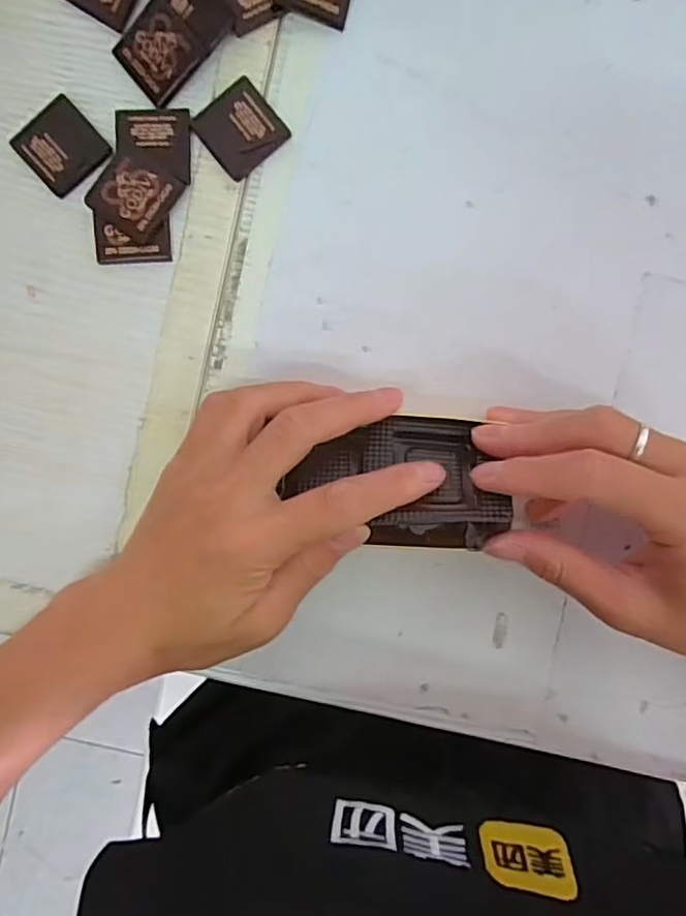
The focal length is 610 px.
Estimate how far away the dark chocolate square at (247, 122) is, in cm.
28.2
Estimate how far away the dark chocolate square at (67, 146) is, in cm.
28.3
